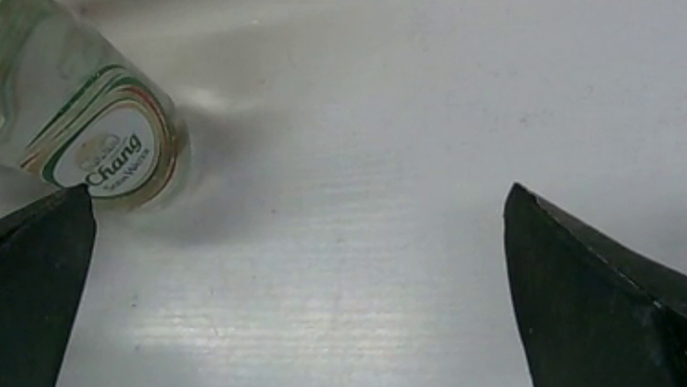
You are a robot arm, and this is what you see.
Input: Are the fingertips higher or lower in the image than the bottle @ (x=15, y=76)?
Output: Lower.
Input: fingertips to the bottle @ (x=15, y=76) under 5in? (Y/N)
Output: N.
